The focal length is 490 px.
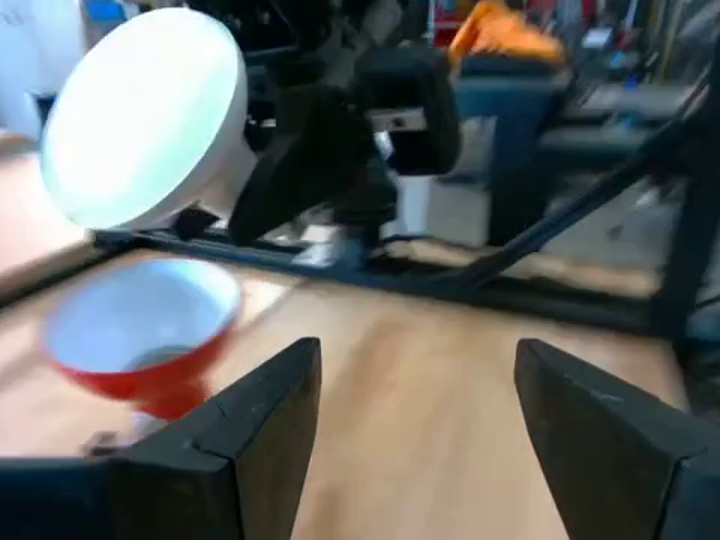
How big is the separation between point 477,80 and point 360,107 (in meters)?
0.652

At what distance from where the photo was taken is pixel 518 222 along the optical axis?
885 millimetres

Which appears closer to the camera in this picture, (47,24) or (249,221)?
(249,221)

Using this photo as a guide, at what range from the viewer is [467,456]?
37.4cm

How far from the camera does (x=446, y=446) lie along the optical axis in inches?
15.12

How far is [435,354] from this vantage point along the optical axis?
0.498 meters

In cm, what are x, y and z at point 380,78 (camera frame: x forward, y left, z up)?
(22.1, -0.9, 8.7)

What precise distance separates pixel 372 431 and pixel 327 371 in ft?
0.302

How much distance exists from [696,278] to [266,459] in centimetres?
52.6

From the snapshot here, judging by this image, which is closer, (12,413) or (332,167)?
(332,167)

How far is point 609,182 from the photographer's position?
46.4 centimetres

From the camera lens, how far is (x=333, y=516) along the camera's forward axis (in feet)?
1.079

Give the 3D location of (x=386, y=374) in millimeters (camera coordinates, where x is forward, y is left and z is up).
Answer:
(471, -26, -101)

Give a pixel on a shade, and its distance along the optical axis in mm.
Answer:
[149, 122], 189 mm

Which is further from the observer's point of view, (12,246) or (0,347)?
(12,246)

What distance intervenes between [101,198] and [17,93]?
518.6 centimetres

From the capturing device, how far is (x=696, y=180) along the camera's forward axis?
1.421 ft

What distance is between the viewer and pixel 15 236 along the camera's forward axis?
0.813 m
